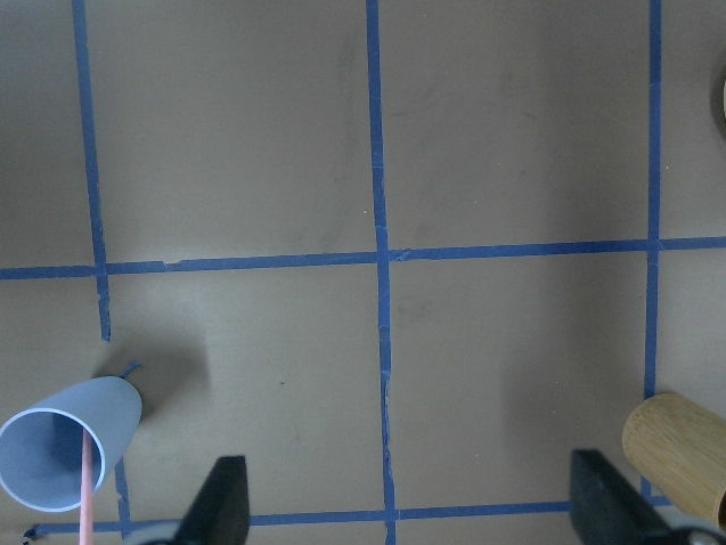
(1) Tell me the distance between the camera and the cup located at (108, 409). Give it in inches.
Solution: 16.2
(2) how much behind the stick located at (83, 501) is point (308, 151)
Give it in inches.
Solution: 3.4
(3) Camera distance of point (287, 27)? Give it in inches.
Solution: 17.4
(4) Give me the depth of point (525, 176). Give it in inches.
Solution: 18.0
